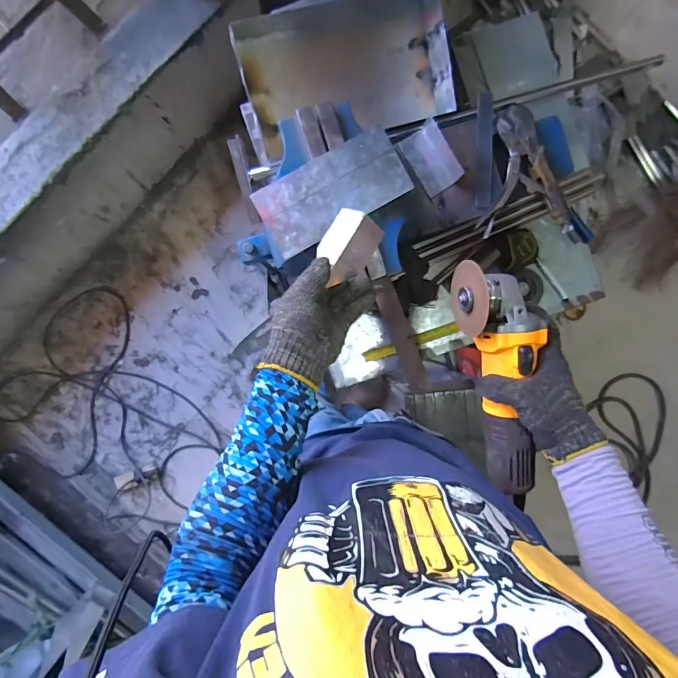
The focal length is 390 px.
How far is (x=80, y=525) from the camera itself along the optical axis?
1.26 m

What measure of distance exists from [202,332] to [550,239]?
103.9cm

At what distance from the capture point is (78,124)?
2.925ft

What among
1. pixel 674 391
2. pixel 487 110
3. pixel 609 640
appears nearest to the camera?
pixel 609 640

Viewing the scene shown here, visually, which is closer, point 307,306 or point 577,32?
point 307,306

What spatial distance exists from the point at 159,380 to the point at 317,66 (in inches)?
40.36

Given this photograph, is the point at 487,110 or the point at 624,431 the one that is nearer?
the point at 487,110

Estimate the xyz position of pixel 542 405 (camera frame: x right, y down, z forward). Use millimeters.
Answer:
(216, 70, 420)

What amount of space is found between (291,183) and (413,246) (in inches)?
12.06

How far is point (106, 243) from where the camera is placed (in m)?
1.23

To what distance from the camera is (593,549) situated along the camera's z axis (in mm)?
396

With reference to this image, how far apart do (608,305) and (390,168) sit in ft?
4.48

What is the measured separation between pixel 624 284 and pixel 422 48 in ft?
3.81

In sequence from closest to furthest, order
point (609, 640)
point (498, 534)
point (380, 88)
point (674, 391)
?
point (609, 640) → point (498, 534) → point (380, 88) → point (674, 391)

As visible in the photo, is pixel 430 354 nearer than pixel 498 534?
No

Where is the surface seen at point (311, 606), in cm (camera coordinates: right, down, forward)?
(-1.7, 16.5, 24.7)

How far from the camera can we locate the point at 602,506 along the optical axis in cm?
39.5

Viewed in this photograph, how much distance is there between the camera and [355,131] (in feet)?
1.77

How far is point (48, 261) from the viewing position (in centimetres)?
110.7

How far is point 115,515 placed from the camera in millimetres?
1274

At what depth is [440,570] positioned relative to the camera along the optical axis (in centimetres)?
28.4

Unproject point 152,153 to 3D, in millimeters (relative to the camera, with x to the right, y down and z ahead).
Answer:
(-536, -537, 1110)

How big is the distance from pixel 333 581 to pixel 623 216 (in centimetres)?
153.0
